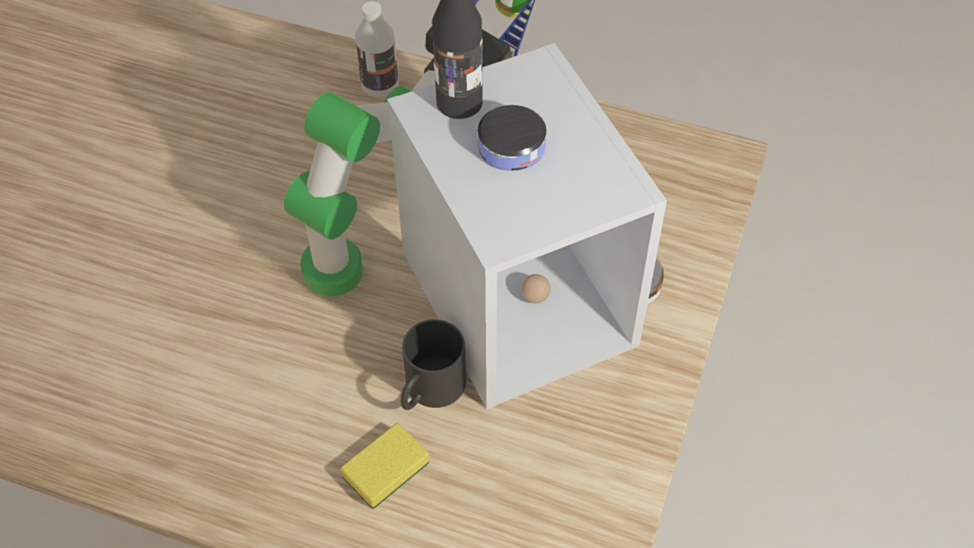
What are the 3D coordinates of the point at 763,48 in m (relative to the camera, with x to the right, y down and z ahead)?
(0.732, -0.597, 3.172)

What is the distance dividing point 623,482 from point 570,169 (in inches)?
16.93

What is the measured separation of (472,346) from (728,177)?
558mm

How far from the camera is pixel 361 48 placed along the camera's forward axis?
6.308 ft

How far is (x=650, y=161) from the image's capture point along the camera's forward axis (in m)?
1.918

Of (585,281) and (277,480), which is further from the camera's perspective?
(585,281)

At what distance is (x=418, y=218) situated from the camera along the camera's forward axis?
5.338 feet

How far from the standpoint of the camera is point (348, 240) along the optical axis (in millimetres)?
1790

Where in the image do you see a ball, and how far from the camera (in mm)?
(536, 288), 1711 mm

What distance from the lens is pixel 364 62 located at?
6.384 feet

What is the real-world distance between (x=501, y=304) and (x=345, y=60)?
0.578 meters

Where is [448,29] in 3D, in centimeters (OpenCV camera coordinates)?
(-4.5, -28.7, 140.7)

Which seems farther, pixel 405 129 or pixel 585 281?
pixel 585 281

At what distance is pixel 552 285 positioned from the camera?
176.2 centimetres

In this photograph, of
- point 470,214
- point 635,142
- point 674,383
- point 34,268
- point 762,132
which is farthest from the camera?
point 762,132

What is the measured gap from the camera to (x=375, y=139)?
5.314 feet

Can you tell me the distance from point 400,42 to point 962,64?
58.16 inches

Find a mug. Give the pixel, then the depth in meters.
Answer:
[433, 355], 1.701 meters

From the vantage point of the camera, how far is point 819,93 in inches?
121.15
